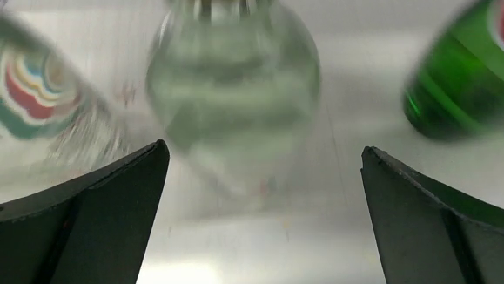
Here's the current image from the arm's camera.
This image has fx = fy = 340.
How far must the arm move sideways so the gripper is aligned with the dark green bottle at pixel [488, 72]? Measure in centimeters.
right by 10.4
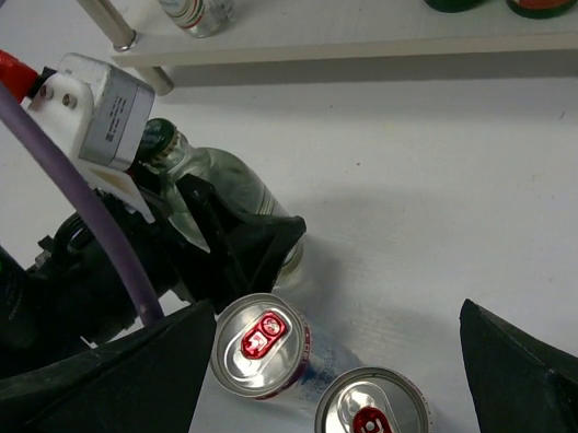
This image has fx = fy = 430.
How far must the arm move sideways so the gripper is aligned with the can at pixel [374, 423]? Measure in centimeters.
right by 1.6
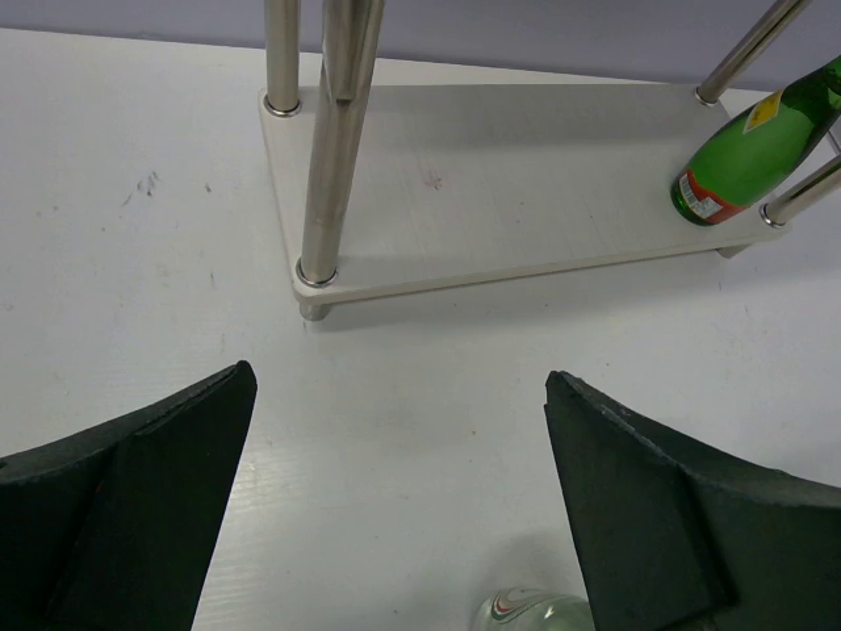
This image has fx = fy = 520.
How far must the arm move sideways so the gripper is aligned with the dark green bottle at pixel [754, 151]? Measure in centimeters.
right by 27.2
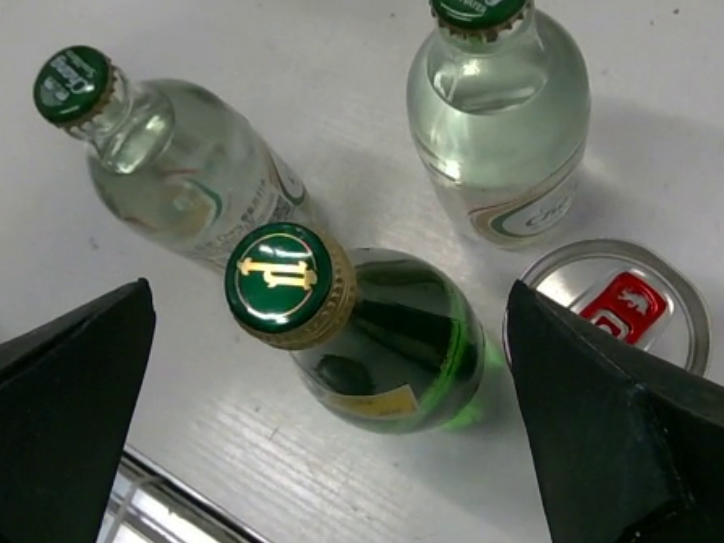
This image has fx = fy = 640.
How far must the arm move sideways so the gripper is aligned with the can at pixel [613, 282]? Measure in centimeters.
right by 7.5
